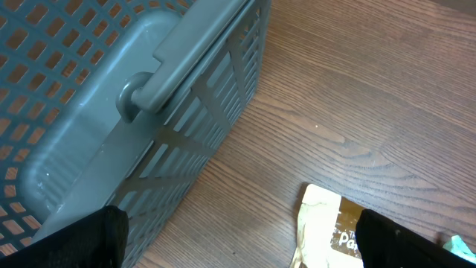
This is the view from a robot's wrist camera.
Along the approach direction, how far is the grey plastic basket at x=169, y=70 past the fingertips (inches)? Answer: 1.6 inches
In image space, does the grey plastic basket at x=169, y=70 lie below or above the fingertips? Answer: above
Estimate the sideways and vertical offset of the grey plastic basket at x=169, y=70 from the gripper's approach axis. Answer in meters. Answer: 0.031 meters left, 0.050 meters up
